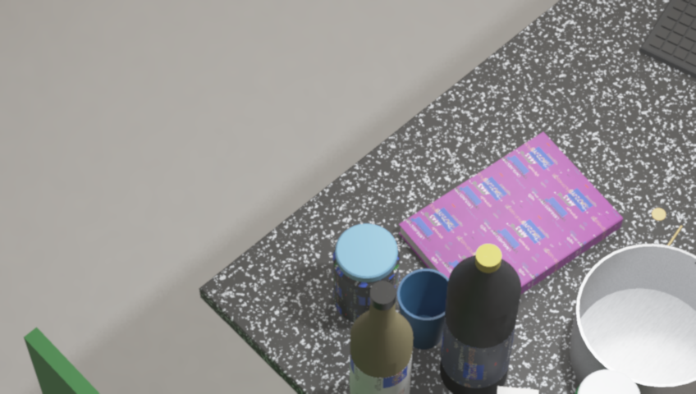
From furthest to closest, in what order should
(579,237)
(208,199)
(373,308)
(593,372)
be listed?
(208,199) > (579,237) > (593,372) > (373,308)

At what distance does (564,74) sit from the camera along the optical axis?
2706mm

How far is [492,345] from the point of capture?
2.314 metres

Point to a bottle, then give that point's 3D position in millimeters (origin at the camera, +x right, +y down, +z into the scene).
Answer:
(479,322), at (156, 149, 2258)

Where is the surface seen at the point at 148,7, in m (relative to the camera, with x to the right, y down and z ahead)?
(-0.395, -0.374, 3.769)

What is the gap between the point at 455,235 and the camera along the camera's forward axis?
2545mm

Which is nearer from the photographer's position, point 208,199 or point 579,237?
point 579,237

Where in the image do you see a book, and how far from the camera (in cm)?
[515, 215], 256.0 cm

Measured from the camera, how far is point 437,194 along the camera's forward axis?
2606 mm

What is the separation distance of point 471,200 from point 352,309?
0.238m

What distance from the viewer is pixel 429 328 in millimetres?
2417

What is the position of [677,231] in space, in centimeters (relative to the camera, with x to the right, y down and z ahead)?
(44.5, 4.7, 257.2)

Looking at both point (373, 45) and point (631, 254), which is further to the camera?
point (373, 45)

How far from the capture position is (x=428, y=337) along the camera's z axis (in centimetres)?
244.7

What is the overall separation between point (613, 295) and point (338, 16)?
1379 mm

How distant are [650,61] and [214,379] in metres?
1.059

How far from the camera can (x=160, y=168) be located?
3580 millimetres

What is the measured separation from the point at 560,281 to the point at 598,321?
0.077m

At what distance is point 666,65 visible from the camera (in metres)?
2.714
